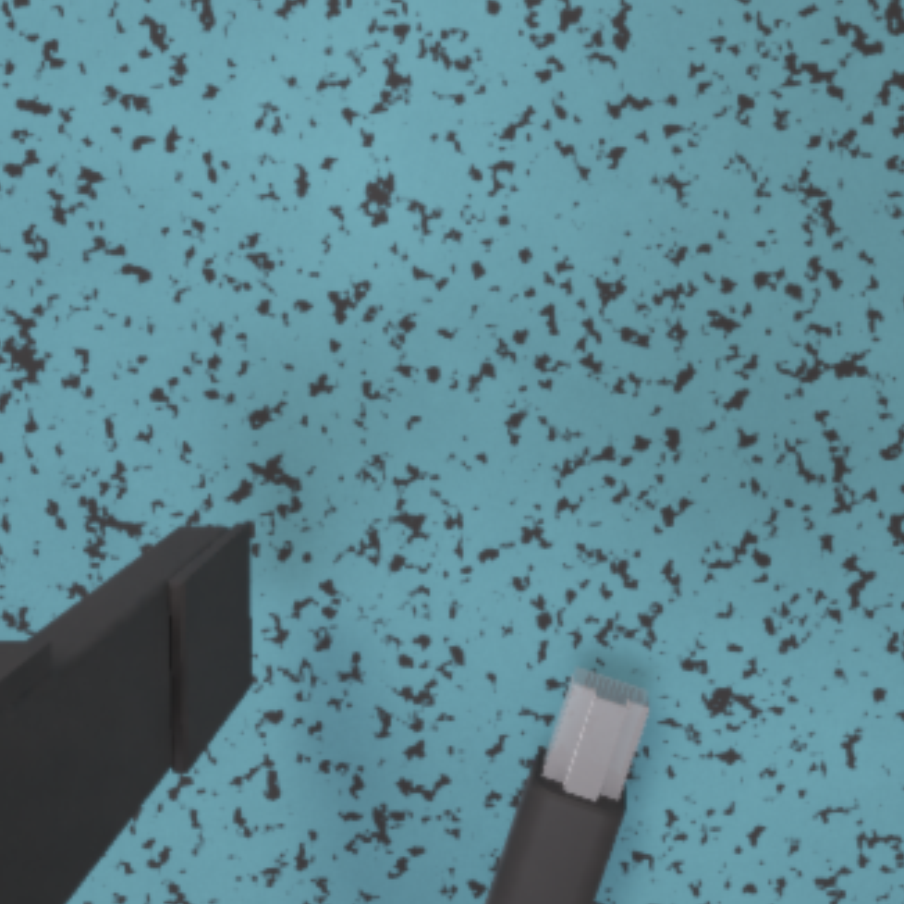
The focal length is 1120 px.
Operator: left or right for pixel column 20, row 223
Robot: Left
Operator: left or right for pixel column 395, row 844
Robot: Left
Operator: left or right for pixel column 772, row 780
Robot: Right
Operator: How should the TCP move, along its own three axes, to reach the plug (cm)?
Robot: 0.3cm left, 3.2cm down and 0.9cm forward
